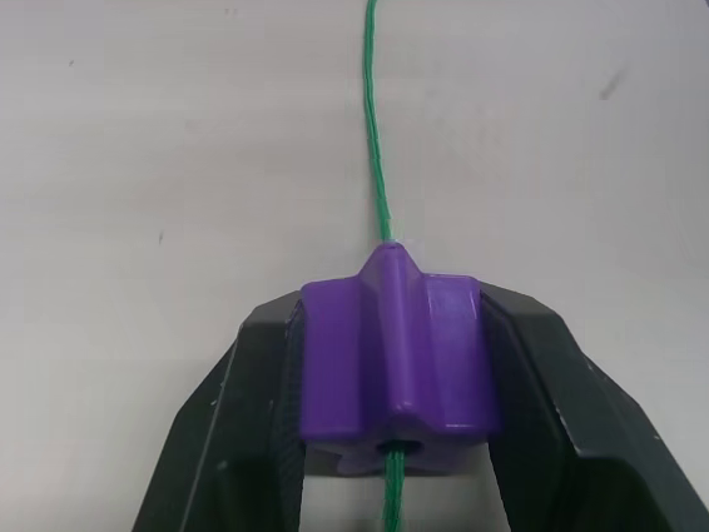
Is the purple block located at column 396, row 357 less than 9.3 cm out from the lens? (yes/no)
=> yes
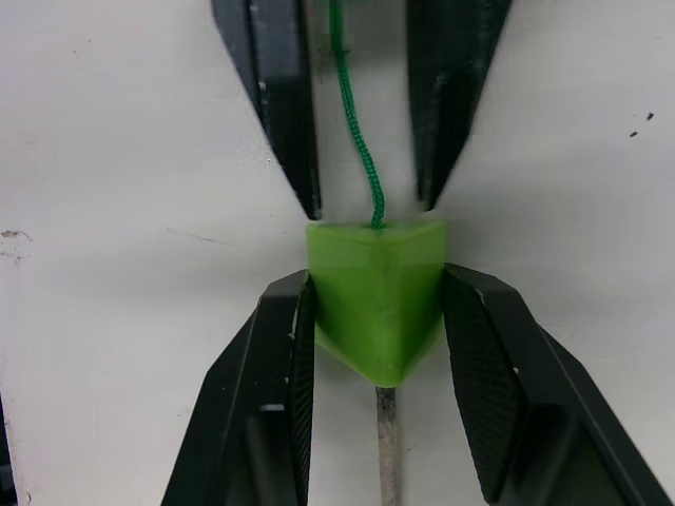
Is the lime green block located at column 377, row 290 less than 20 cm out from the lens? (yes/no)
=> yes
